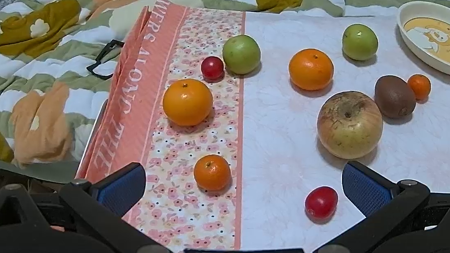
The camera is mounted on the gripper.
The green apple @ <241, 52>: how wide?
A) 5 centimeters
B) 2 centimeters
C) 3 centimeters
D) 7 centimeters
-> A) 5 centimeters
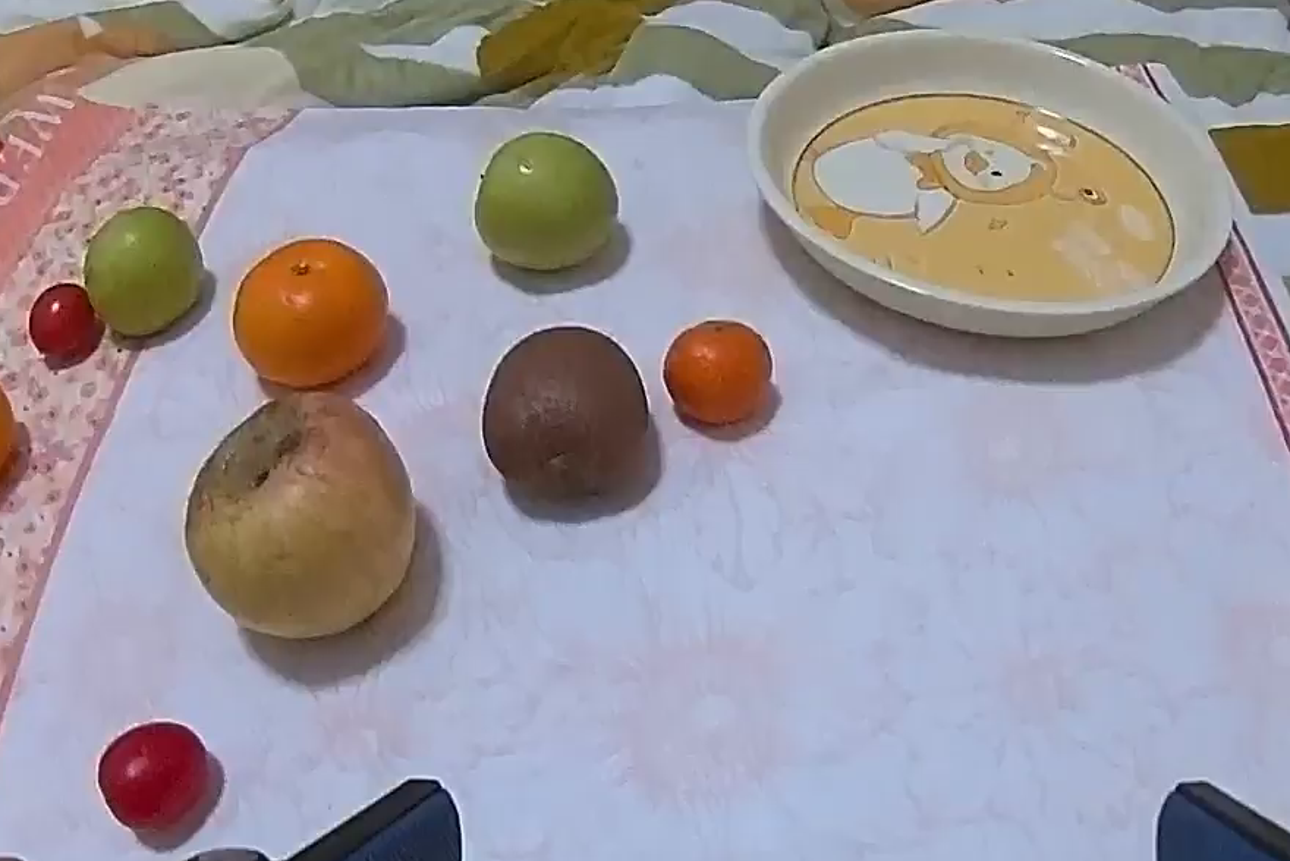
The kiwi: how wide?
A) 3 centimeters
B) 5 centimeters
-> B) 5 centimeters
